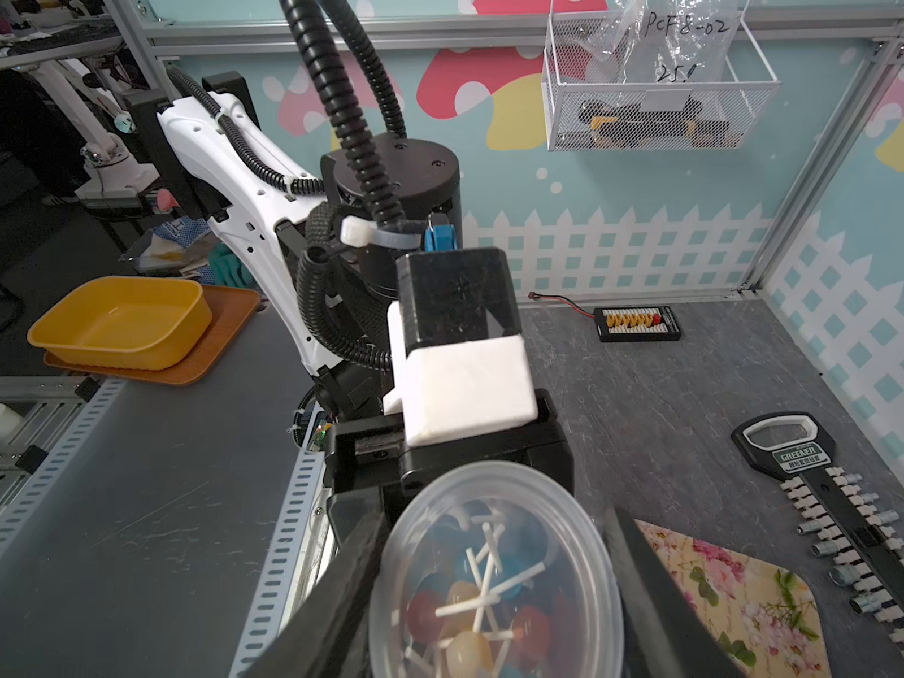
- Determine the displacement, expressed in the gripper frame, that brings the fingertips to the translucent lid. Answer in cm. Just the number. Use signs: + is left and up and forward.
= (-0.7, -0.8, -1.0)
